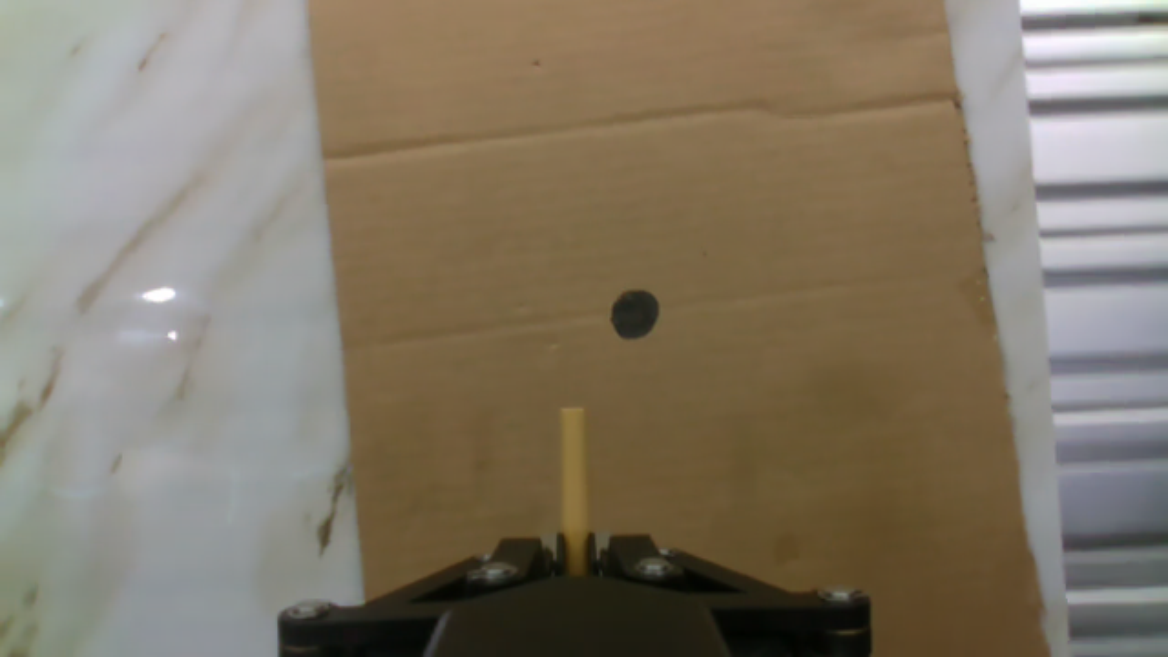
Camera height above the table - 37.4 centimeters.
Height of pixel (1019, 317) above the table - 0.0 centimeters.
